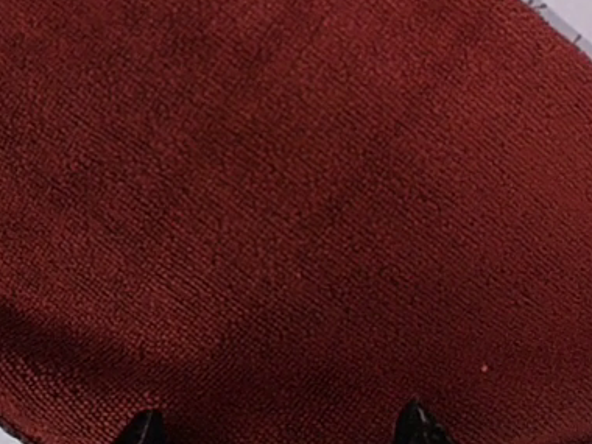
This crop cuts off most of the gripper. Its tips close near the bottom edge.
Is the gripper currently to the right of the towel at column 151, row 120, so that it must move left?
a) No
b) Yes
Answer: b) Yes
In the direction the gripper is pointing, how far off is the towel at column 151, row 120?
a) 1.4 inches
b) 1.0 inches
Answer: a) 1.4 inches
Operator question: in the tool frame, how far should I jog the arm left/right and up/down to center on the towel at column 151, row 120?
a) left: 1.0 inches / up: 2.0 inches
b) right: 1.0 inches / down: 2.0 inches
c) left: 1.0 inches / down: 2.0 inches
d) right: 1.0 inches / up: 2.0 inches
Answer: a) left: 1.0 inches / up: 2.0 inches
